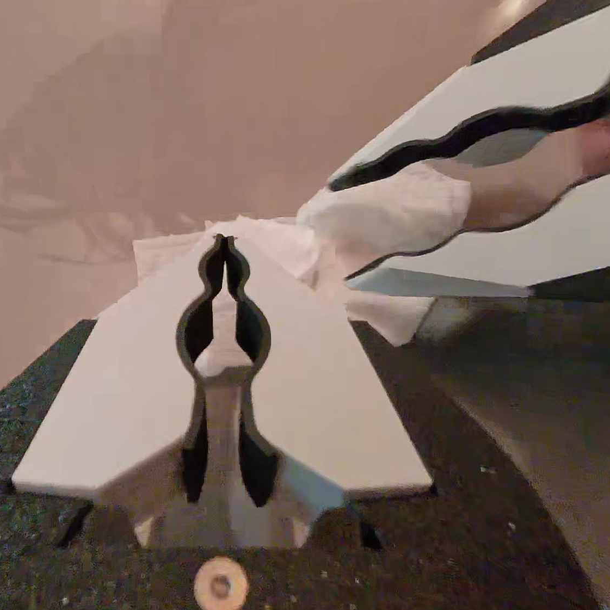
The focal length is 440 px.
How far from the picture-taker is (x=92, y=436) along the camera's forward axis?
0.07m

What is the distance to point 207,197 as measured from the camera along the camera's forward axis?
0.719ft

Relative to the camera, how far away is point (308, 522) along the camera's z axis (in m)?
0.07

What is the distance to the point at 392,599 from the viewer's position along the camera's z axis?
53 mm

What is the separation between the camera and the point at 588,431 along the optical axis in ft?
0.67
